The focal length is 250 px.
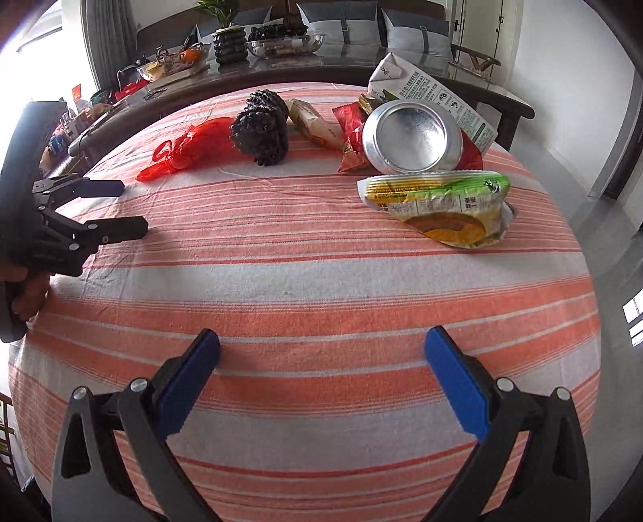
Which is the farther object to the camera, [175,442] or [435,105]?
[435,105]

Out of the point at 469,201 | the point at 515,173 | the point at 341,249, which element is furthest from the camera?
the point at 515,173

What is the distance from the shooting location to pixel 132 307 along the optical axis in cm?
12.0

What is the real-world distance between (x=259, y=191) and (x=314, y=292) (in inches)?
3.78

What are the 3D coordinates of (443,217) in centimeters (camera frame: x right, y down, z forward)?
(6.9, -2.7, 12.6)

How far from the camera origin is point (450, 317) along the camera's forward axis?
118mm

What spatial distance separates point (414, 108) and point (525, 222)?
0.462 feet

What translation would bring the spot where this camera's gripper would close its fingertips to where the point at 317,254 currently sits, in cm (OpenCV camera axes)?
(-0.3, -4.3, 1.3)

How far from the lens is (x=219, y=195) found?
0.177 metres

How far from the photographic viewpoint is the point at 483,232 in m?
0.124

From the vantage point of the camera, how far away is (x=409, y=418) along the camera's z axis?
0.296ft

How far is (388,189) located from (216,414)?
14.6 centimetres

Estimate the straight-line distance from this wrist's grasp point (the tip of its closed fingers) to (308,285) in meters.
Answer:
0.027

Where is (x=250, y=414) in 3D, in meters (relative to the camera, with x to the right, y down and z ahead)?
(-0.031, 0.066, 0.092)

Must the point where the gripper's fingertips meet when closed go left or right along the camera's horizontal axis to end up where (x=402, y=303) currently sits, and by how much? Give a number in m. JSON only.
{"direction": "right", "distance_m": 0.042}

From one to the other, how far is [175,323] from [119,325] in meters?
0.045

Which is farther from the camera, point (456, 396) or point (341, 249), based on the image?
point (341, 249)

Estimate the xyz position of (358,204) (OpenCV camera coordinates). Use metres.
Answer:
(0.026, -0.043, 0.167)

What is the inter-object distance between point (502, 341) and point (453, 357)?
0.056 meters

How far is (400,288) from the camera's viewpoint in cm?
12.9

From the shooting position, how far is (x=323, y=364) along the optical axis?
107 millimetres

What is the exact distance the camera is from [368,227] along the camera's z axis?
0.504 feet

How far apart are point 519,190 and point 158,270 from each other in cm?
32.9

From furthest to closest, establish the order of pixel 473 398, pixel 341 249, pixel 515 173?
pixel 515 173
pixel 341 249
pixel 473 398

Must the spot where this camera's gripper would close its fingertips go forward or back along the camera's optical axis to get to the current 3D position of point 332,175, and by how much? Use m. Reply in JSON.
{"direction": "forward", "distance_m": 0.058}

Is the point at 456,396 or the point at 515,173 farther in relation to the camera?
the point at 515,173

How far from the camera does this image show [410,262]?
0.454ft
